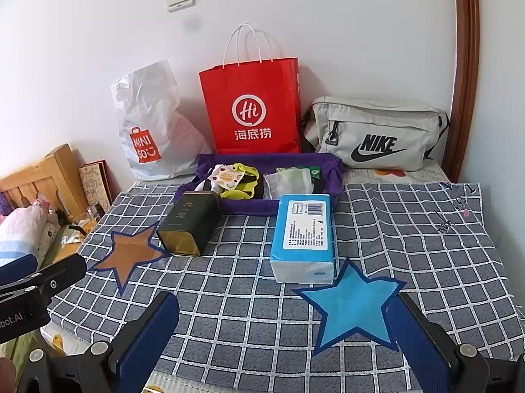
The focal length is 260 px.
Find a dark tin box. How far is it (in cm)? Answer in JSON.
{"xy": [189, 228], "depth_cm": 41.1}
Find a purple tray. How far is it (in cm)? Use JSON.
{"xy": [245, 207], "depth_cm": 50.8}
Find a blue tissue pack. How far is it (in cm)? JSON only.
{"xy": [306, 236], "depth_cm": 38.2}
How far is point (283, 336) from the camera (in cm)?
32.2
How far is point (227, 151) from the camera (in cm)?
67.3
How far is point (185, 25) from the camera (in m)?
0.533
